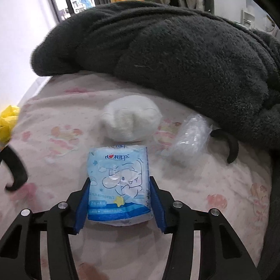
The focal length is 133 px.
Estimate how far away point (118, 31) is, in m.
0.16
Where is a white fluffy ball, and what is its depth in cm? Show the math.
Pixel: (130, 118)
Edge pixels: (104, 127), (160, 110)
Apparent size = √((160 - 104)² + (127 - 110)²) = 59 px
Physical size ≈ 6.3 cm
Distance from the camera = focal length × physical size / apparent size = 133 × 6.3 / 59 = 14.2 cm
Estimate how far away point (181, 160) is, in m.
0.13
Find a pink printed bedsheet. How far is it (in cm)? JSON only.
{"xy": [68, 107], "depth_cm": 20.0}
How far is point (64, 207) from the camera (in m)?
0.07
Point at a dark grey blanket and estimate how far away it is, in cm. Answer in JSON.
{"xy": [174, 53], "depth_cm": 13.2}
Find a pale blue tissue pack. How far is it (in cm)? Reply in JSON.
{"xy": [120, 185], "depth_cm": 10.5}
